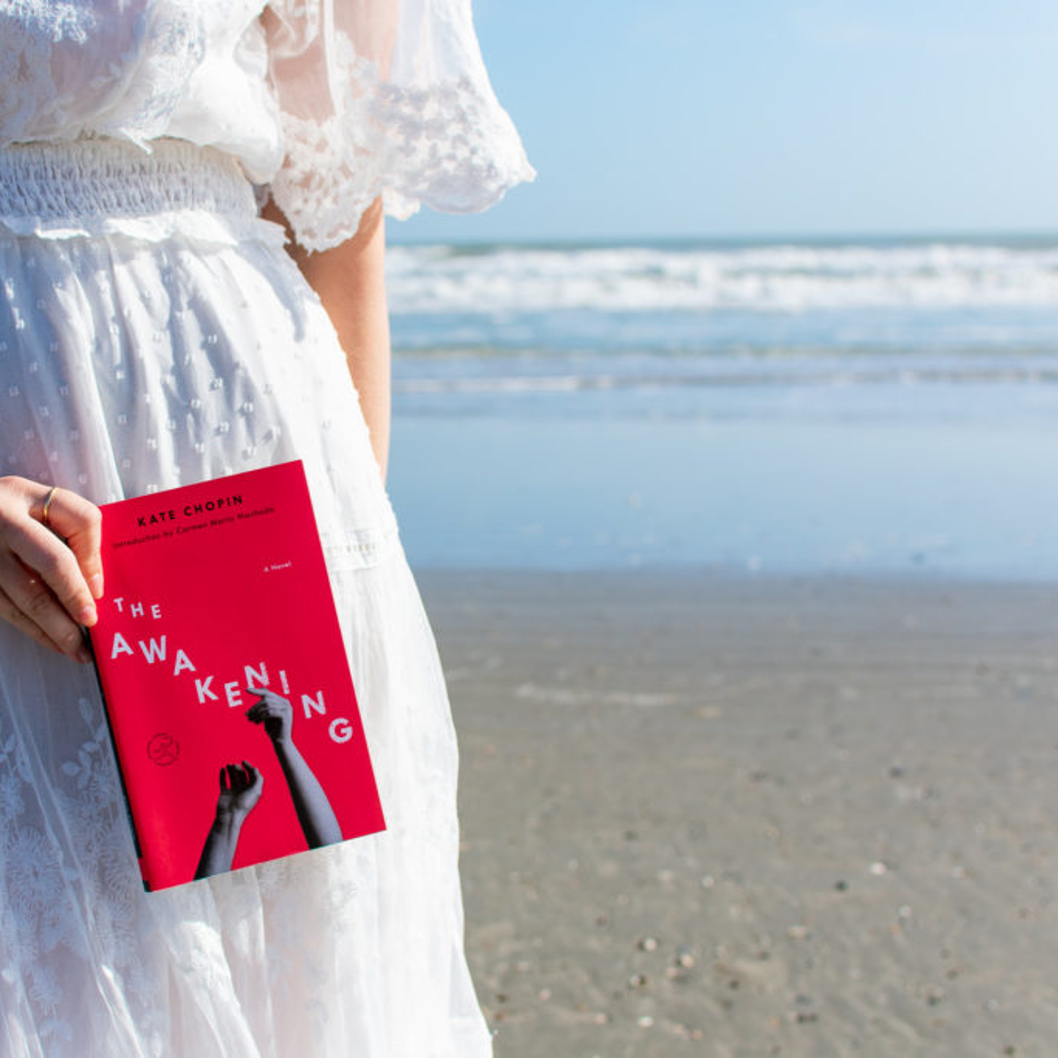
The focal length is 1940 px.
Q: Give your best guess for how wide the book cover is.
[1] 3 in
[2] 14 in
[3] 5 in
[4] 8 in
A: [3] 5 in
Q: Looking at this picture, how long is the book cover?
[1] 8 in
[2] 16 in
A: [1] 8 in
